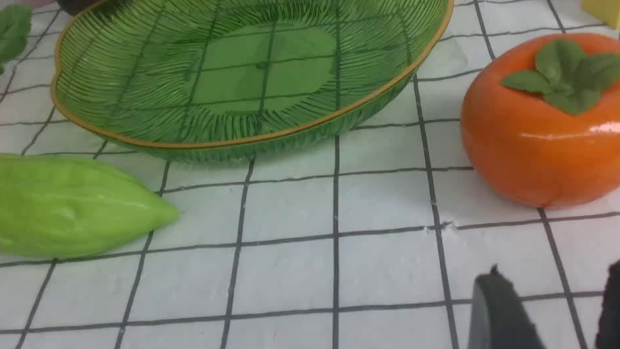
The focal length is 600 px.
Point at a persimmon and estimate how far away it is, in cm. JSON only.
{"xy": [560, 122], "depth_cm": 23.9}
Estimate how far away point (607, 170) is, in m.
0.242
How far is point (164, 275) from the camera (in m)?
0.283
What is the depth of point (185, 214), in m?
0.308
